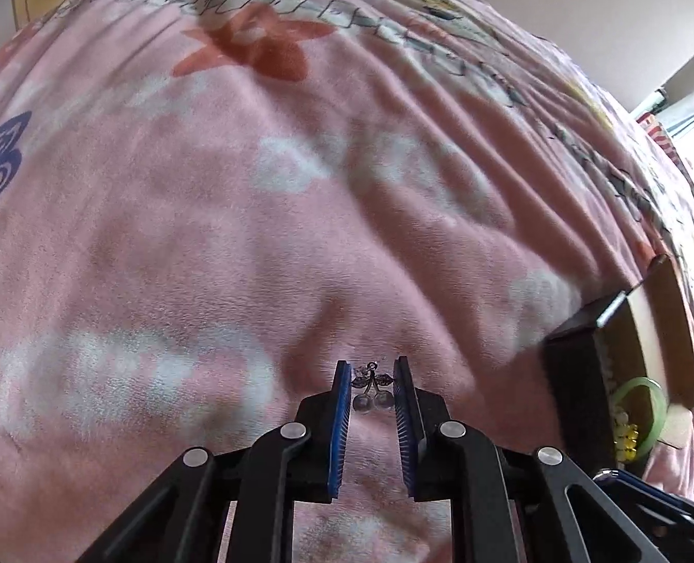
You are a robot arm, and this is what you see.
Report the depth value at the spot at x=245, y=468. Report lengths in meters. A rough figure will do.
It's about 0.06 meters away.
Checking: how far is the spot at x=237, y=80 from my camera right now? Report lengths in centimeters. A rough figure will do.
Around 19 centimeters.
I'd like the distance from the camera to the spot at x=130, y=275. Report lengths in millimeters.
Estimated at 123 millimeters.
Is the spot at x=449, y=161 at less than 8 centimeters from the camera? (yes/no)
No
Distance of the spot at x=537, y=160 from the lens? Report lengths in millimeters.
The depth is 219 millimeters.
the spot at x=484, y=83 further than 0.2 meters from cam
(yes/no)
Yes
